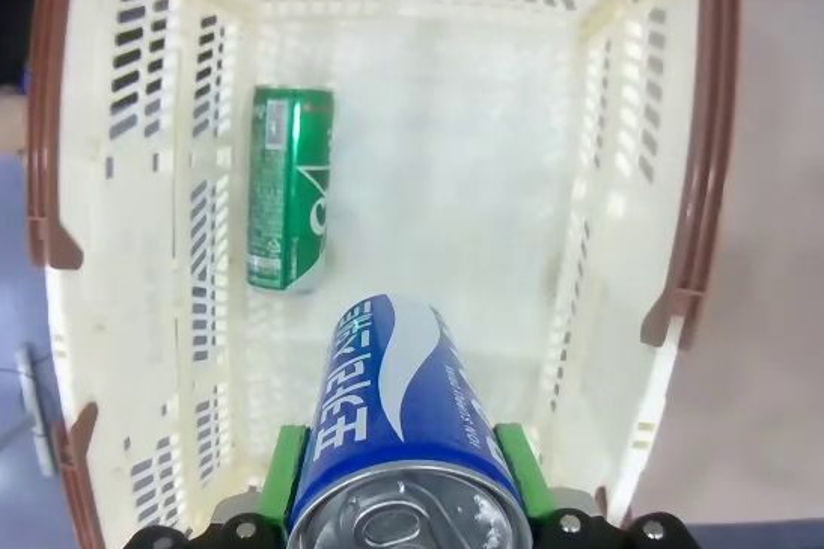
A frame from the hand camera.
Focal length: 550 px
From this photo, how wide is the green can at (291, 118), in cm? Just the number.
4.7
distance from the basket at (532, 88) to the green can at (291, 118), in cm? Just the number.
15.6
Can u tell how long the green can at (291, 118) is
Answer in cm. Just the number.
12.3
